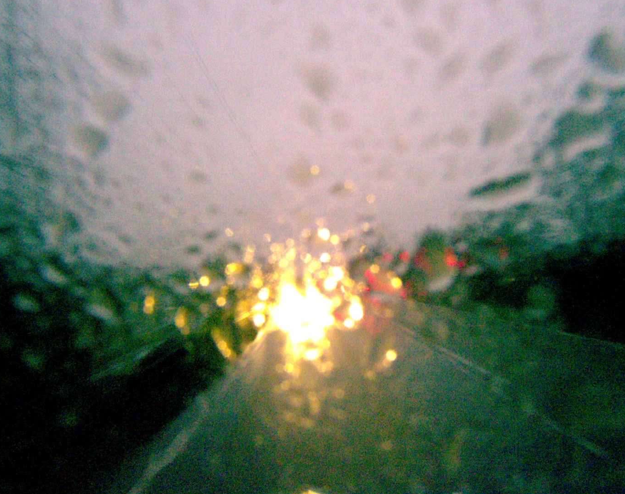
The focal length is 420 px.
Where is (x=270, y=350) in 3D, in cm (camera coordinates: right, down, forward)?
(-103, 262, 1028)

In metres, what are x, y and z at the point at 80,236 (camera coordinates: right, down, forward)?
(-5.68, -0.22, 10.33)

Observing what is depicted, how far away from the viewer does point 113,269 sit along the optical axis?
32.7 ft

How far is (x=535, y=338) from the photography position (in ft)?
34.2

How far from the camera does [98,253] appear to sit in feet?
34.3

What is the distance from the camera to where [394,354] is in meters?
8.67

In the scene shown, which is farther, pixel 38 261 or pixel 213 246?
pixel 213 246

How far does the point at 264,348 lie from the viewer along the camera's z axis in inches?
429

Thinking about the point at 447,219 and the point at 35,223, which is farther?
the point at 447,219

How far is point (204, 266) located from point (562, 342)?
2690cm

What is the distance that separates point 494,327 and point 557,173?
2165 centimetres

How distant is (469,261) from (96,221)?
1810cm

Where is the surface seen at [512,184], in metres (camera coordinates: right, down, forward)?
(15.11, -4.58, 31.72)

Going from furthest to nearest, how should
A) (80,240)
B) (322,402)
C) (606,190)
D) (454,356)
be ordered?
1. (606,190)
2. (80,240)
3. (454,356)
4. (322,402)

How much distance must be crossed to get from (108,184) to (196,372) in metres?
5.70

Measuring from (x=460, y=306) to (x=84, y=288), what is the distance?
17151 mm

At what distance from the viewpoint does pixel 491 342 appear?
1002 centimetres

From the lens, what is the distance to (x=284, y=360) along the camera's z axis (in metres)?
8.88

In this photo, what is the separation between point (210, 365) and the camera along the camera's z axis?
28.1ft

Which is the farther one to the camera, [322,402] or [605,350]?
[605,350]

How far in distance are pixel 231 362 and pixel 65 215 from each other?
4570 mm

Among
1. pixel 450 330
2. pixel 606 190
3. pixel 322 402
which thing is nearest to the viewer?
pixel 322 402

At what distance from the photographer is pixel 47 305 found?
27.8ft
